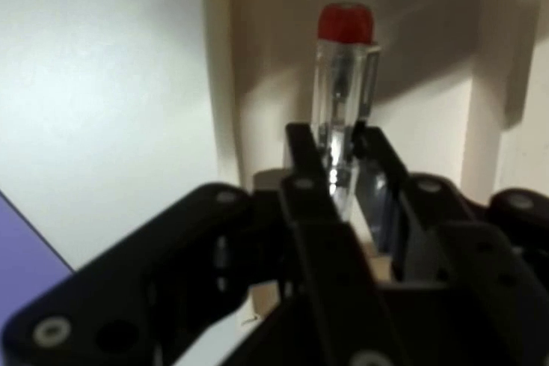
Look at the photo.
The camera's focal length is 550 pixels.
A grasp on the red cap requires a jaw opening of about 1.5 cm.
